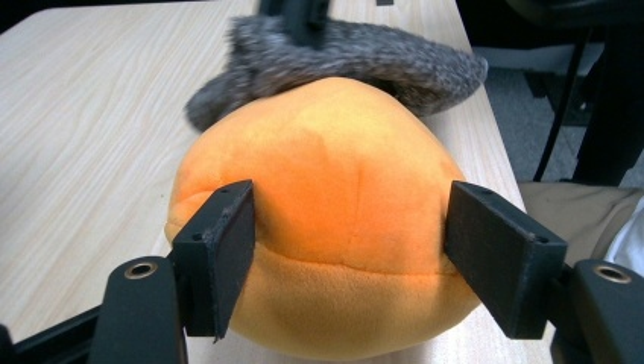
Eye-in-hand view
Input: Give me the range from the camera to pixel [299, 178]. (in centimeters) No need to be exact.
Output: 9 cm.
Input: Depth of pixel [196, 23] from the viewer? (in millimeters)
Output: 411 mm.
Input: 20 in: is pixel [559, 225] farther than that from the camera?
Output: No.
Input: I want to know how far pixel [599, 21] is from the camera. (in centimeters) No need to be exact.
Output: 26 cm.
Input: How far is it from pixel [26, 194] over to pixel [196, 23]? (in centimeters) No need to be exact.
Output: 28 cm.
